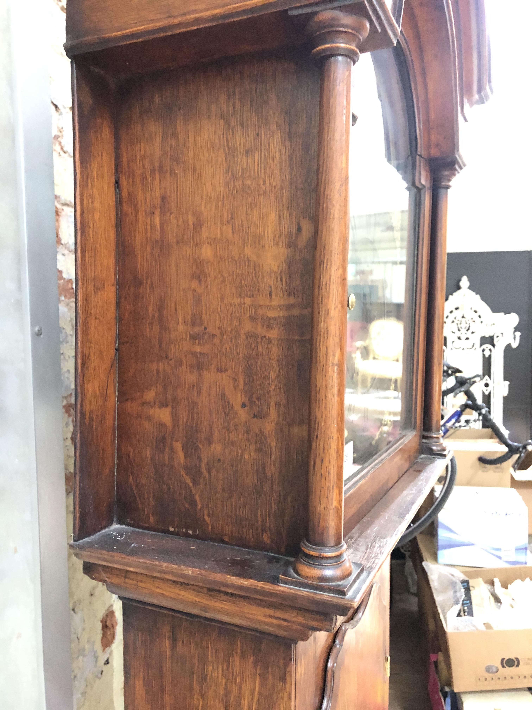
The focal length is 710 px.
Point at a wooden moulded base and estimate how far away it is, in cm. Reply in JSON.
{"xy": [250, 570], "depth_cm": 58.7}
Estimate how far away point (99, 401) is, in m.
0.650
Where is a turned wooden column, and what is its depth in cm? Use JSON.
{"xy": [329, 300], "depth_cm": 55.6}
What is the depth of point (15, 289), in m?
0.672
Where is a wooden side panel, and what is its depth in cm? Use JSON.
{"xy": [216, 299], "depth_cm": 62.2}
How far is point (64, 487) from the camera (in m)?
0.724
